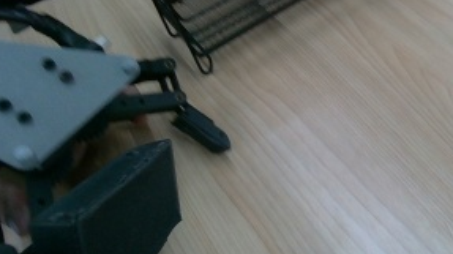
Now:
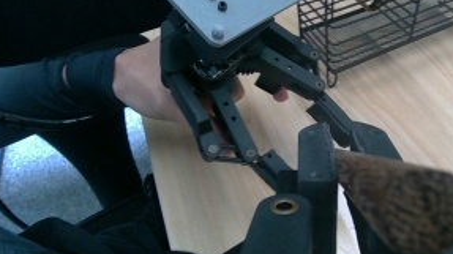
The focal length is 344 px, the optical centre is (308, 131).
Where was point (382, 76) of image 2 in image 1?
[271, 49]
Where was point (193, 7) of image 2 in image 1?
moved
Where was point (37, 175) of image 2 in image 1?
out of view
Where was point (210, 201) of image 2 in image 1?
out of view
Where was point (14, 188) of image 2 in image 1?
out of view
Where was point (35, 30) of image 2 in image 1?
out of view
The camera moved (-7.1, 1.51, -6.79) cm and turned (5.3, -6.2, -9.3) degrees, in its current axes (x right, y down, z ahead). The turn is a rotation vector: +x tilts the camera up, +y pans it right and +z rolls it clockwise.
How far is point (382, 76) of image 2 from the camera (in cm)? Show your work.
Same point in image 1: (271, 49)
Lens distortion: small
With the camera's turn undone = (271, 49) rotated by (-5.3, 6.2, 9.3) degrees = (319, 80)
Parallax in x = 319 − 382 = -63 px
Pixels from centre = 319 − 308 = 11 px
Depth = (focal length × move right − pixels from centre × move ahead) ÷ parallax = (344 × (-7.1) − 11 × (-6.79)) ÷ (-63) = (-2442.4 − (-74.69)) ÷ (-63) = -2367.71 ÷ (-63) = 37.6 cm
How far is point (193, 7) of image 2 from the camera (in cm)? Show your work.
Same point in image 1: it moved, so can't triangulate
Depth ≈ 16.9 cm
